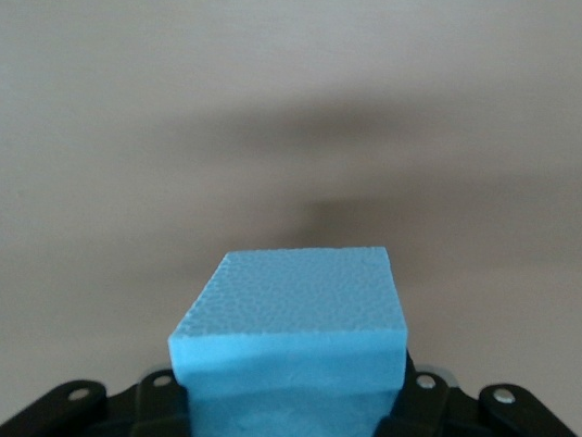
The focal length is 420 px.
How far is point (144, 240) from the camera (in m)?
0.278
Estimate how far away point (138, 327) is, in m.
0.300
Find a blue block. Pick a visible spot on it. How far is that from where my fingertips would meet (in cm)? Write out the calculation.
Where the fingertips would meet: pixel (305, 340), depth ≈ 16.4 cm
Blue block: pixel (303, 325), depth ≈ 10.7 cm
Ahead = object depth − fingertip depth = 10.7 − 16.4 = -5.7 cm
Right of the fingertips ≈ 0.3 cm
Down from the fingertips ≈ -2.5 cm
Straight-line distance = √(ahead² + right² + down²) = √((-5.7)² + 0.3² + (-2.5)²) = 6.2 cm
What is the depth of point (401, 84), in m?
0.243
